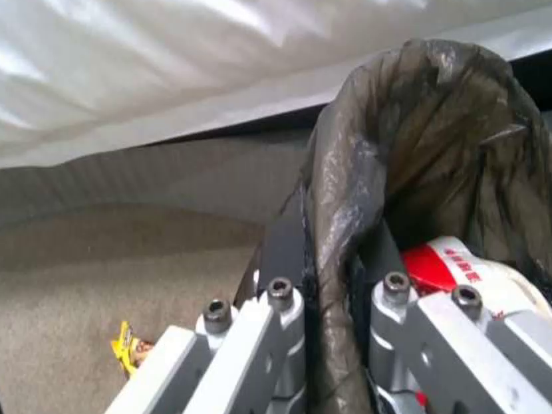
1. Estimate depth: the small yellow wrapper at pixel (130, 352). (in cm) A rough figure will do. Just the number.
54
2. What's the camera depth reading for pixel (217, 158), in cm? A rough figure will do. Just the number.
60
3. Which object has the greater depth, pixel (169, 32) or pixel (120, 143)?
pixel (120, 143)
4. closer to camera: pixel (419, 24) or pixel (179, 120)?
pixel (419, 24)
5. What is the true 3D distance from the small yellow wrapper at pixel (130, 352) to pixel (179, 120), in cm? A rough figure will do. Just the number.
31
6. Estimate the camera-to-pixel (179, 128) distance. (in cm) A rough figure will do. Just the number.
44
